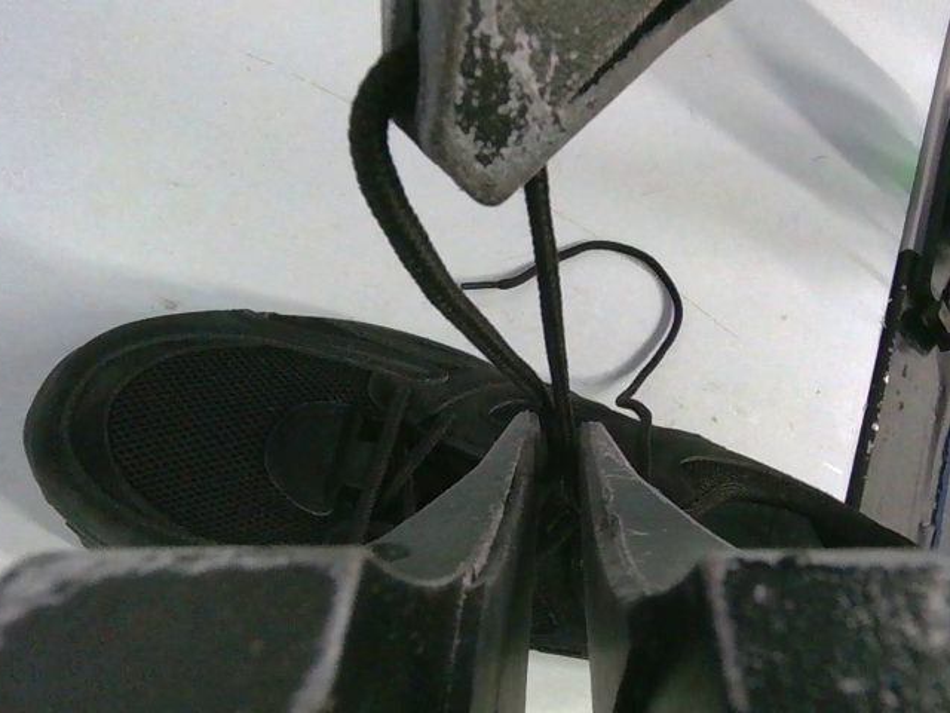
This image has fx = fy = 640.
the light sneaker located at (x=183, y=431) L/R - Left
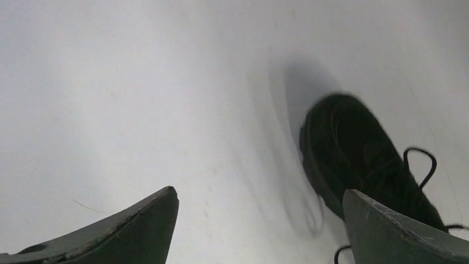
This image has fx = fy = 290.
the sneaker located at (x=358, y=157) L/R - Right
